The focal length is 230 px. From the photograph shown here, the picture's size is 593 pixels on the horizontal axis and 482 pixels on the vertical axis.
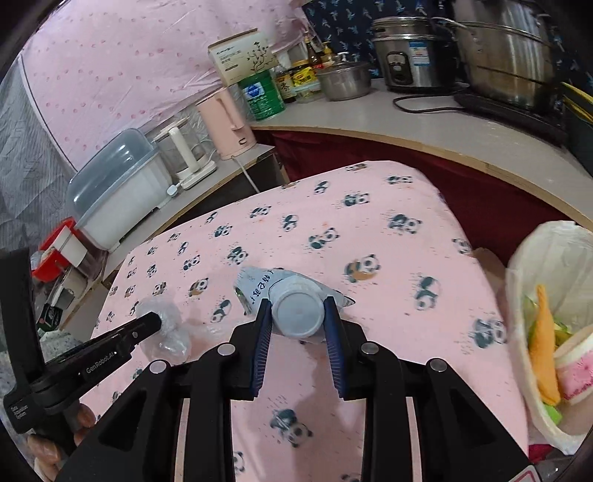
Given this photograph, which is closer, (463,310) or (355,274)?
(463,310)

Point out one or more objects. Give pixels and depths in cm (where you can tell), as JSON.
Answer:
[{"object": "lined trash bin", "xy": [534, 252]}, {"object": "flattened milk carton", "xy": [293, 297], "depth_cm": 11.6}, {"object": "panda tablecloth", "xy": [389, 237], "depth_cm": 23.6}]

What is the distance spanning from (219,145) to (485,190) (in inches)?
30.78

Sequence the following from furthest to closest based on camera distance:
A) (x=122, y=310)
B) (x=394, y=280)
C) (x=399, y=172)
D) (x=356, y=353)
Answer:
(x=122, y=310) → (x=399, y=172) → (x=394, y=280) → (x=356, y=353)

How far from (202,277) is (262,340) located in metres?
0.250

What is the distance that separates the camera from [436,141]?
29.0 cm

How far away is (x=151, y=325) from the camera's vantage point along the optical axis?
16.6 centimetres

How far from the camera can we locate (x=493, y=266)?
0.366 meters

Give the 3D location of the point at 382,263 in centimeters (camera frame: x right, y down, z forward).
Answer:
(8.4, 1.4, 21.9)

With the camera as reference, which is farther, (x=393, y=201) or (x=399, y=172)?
(x=399, y=172)

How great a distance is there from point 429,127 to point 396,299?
33.6 centimetres

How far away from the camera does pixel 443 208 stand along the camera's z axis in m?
0.236

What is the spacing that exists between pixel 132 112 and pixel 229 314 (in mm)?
892

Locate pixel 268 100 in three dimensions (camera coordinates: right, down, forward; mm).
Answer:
(-109, -548, 713)

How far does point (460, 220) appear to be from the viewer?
15.89 inches

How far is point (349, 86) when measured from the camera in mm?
576

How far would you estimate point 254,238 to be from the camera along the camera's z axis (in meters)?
0.325

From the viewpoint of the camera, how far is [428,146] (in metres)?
0.290
